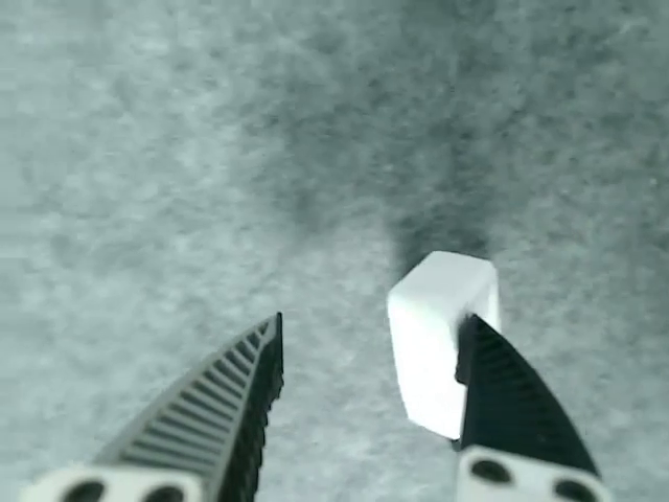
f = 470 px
Operator: which one is more distant point column 529, row 386 or the white block at column 439, row 335
Robot: white block at column 439, row 335
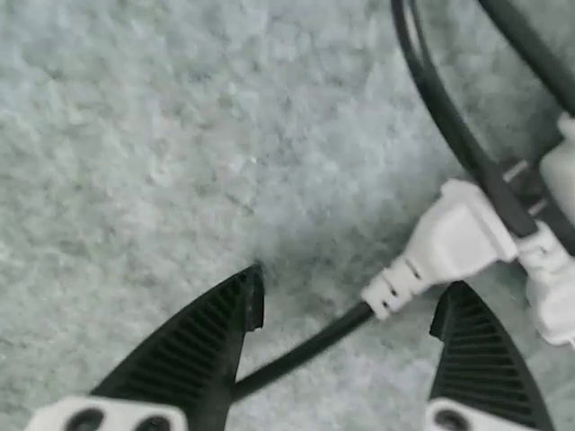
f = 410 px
Operator: which one is more distant point column 231, row 288 or point column 104, row 321
Robot: point column 104, row 321
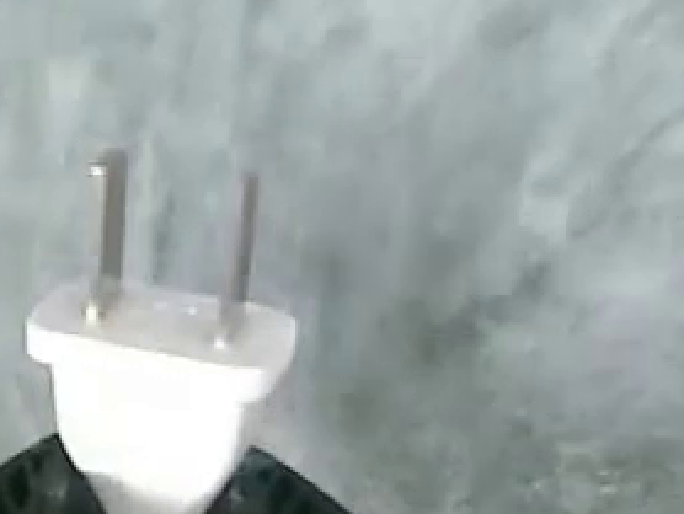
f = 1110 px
Operator: which one is more distant point column 557, row 510 or the white two-prong plug at column 158, row 377
Robot: point column 557, row 510
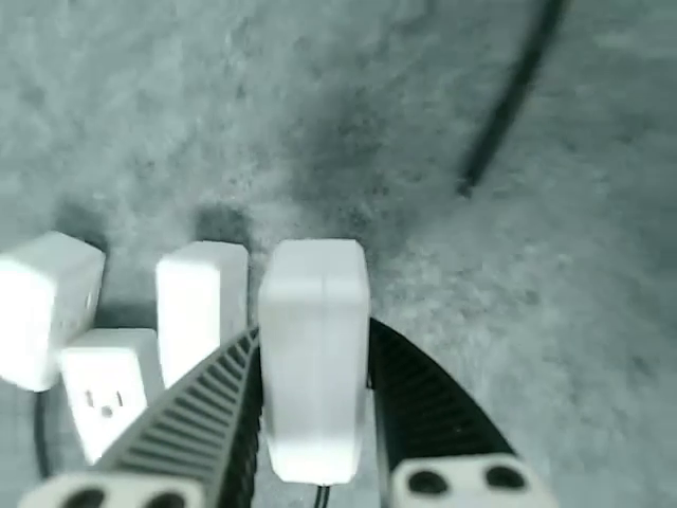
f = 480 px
Operator: which one is more distant the white socket block at column 313, row 308 or point column 195, row 287
Robot: point column 195, row 287
